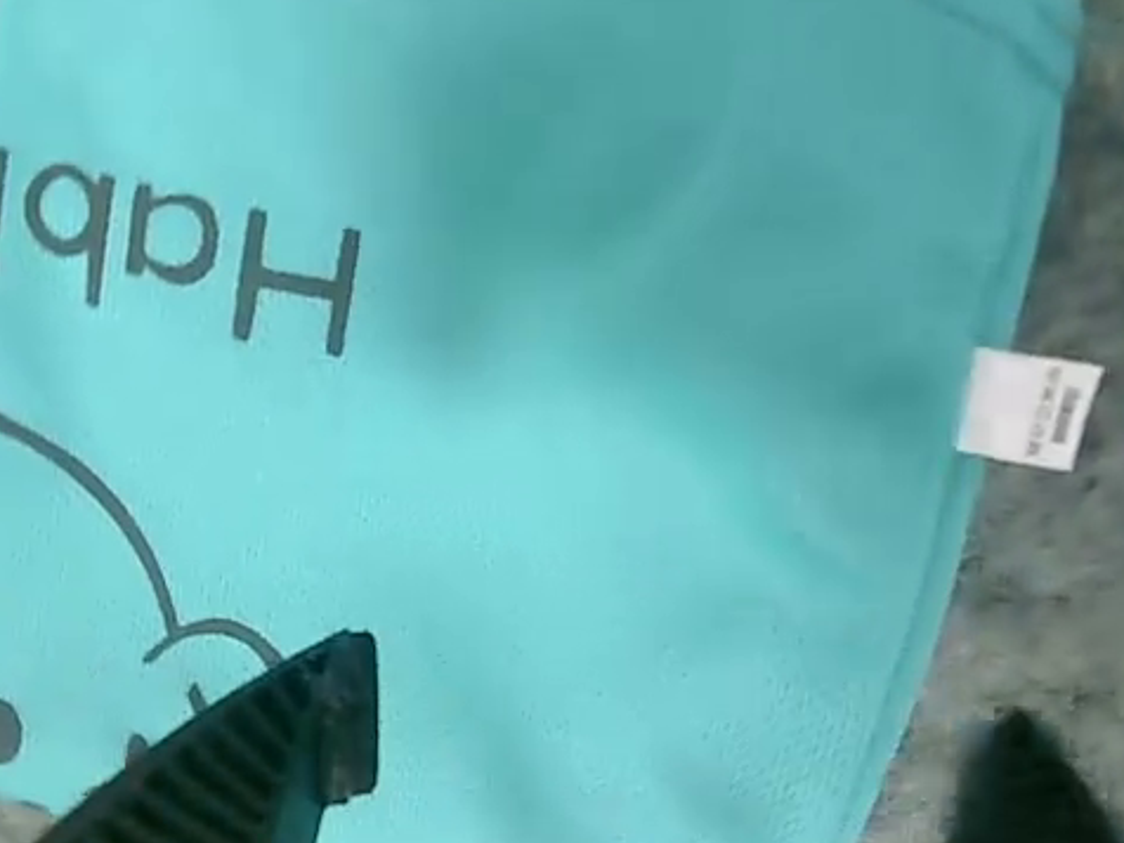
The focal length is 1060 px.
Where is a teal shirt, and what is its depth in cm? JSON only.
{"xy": [567, 400], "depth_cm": 16.5}
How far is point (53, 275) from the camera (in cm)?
17.2
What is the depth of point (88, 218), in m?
0.169
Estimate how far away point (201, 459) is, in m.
0.178
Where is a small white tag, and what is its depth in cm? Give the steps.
Location: (1028, 404)
Edges: (964, 399), (1085, 419)
Span in pixels = sqrt((1085 - 964)^2 + (419 - 399)^2) = 123 px
Physical span ≈ 1.8 cm
Depth = focal length * physical span / span in pixels = 1060 * 1.8 / 123 = 15.5 cm
